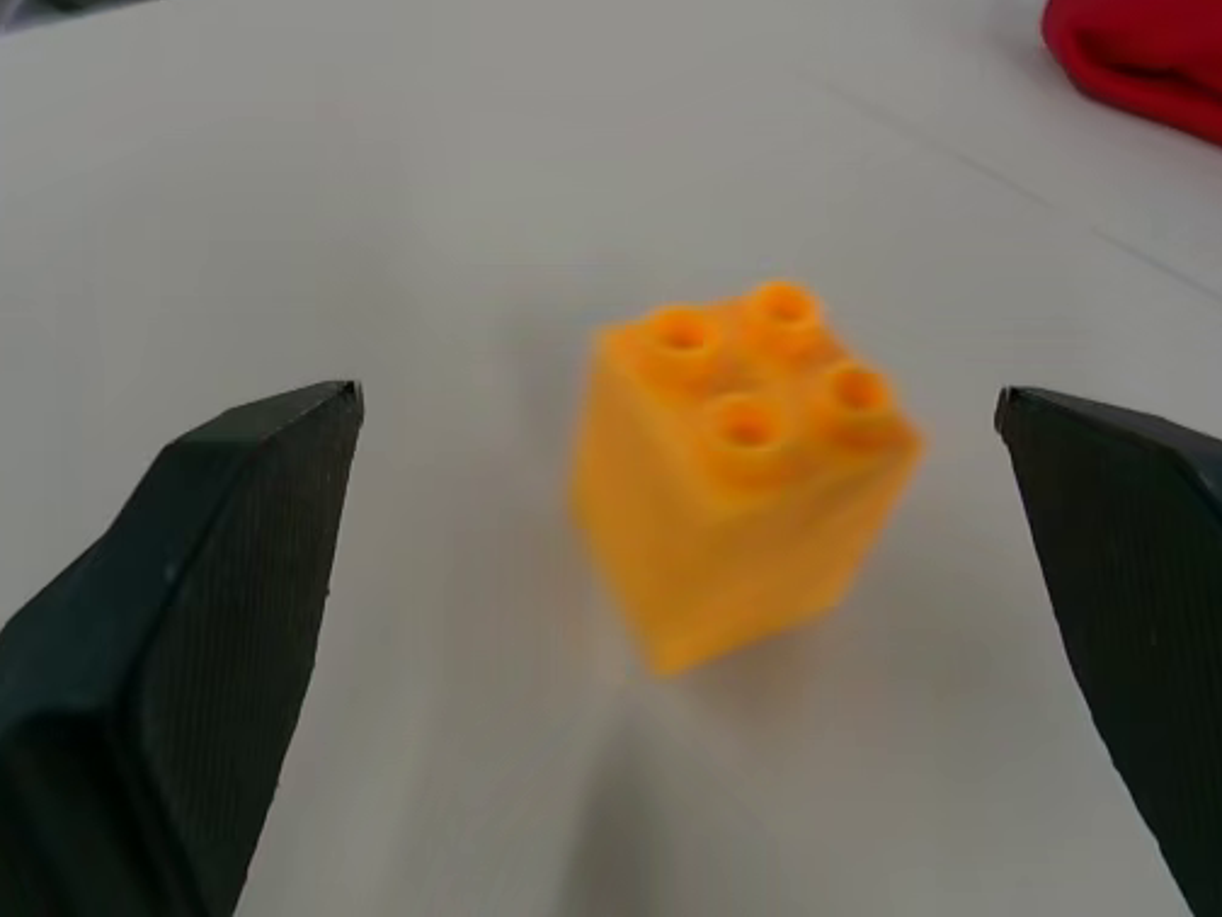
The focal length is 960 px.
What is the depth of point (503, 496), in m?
0.147
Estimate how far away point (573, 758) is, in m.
0.124
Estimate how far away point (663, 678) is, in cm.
13.3
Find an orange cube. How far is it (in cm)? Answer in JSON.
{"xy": [747, 454], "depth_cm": 11.9}
